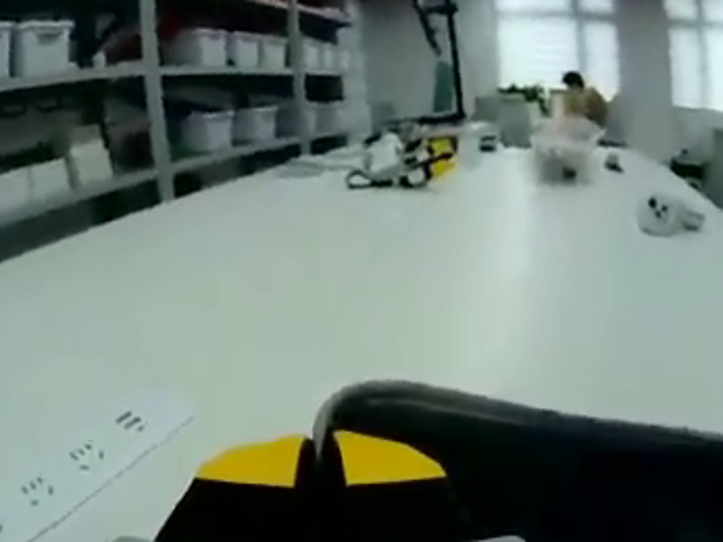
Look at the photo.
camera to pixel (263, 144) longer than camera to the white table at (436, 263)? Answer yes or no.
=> Yes
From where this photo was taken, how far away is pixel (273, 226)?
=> About 70 cm
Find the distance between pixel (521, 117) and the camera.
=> About 254 cm
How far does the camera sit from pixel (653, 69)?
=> About 415 cm
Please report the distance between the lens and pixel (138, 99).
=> About 255 cm
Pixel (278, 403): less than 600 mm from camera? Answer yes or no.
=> Yes
